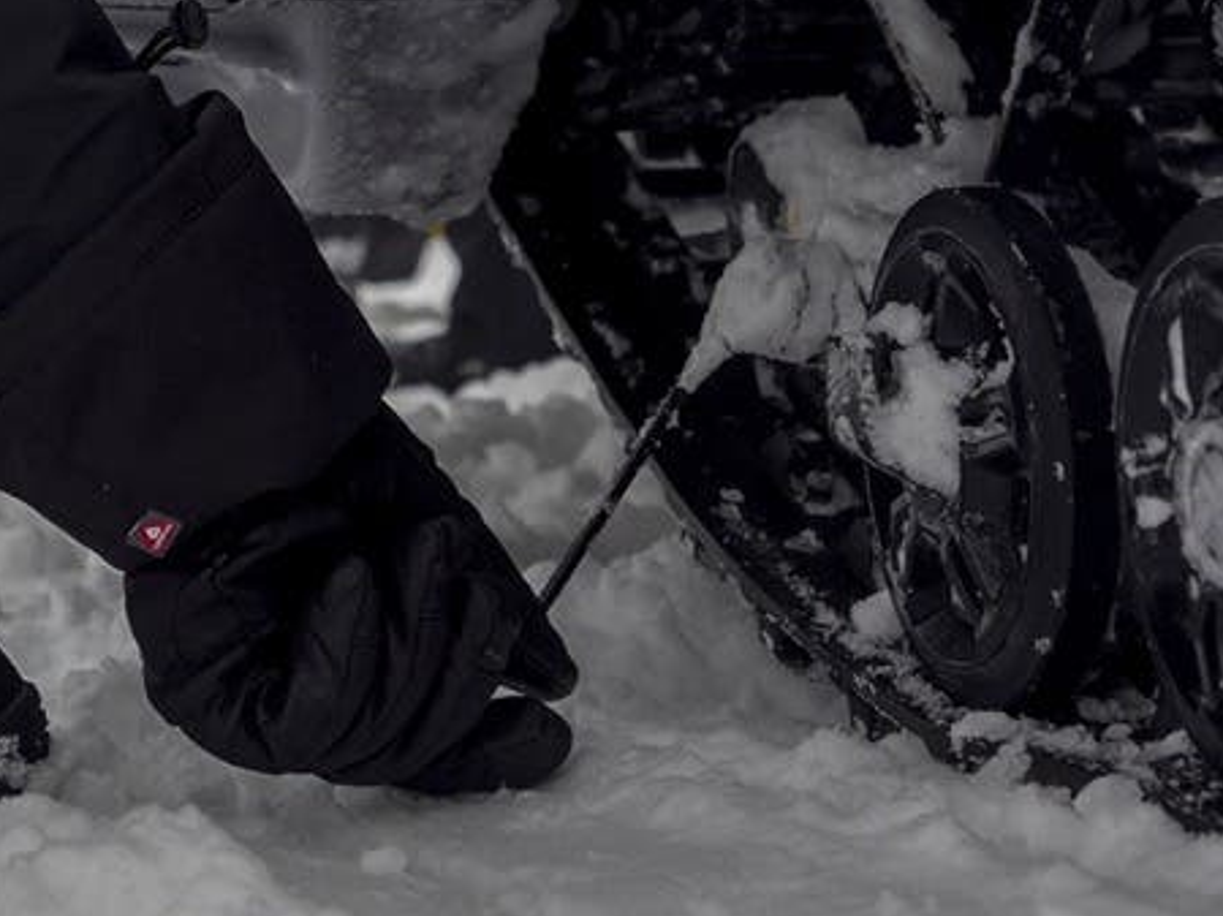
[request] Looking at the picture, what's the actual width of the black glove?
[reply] Around 11 cm, I'd say.
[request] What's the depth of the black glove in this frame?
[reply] Roughly 127 cm.
